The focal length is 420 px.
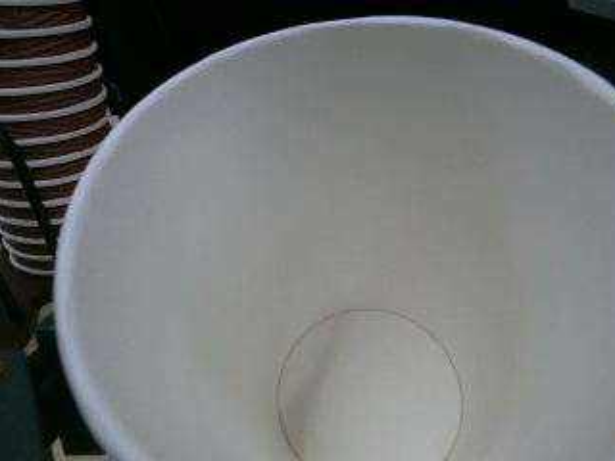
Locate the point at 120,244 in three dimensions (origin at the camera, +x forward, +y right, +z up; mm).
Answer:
(72, -32, -2)

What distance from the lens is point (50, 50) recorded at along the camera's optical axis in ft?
0.737

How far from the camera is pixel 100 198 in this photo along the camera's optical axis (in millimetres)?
70

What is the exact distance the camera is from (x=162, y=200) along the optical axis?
0.266 ft

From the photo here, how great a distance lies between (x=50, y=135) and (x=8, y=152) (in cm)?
2.4

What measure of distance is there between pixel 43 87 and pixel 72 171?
0.052 m

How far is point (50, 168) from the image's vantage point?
0.818 feet

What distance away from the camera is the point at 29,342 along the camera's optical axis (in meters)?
0.262

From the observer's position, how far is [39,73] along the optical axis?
22.6 centimetres

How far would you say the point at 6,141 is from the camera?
224 millimetres

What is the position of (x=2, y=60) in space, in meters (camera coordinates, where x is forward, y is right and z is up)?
(0.215, -0.157, 0.088)

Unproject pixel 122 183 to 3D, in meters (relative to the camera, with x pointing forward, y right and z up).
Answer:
(0.074, -0.033, 0.008)

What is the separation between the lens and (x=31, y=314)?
0.269 m

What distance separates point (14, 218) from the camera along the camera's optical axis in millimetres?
264
